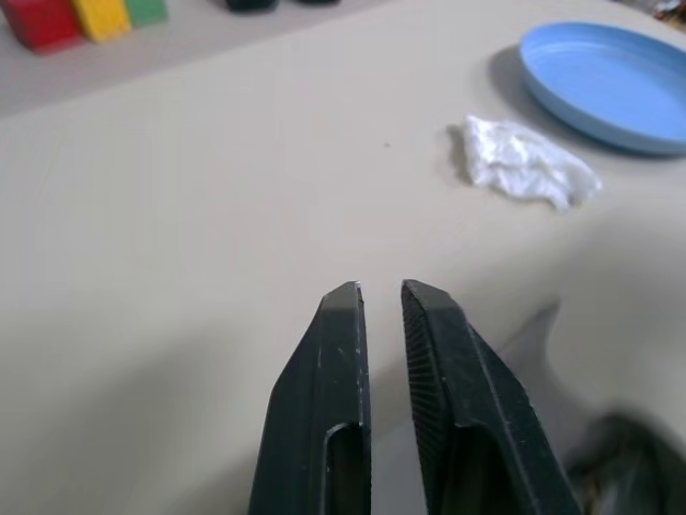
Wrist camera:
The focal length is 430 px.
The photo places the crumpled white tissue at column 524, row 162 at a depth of 290mm.
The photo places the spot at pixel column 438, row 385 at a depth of 65mm.
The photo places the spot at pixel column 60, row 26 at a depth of 382mm.
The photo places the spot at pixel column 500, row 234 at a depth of 260mm.
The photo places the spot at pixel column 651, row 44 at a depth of 420mm.
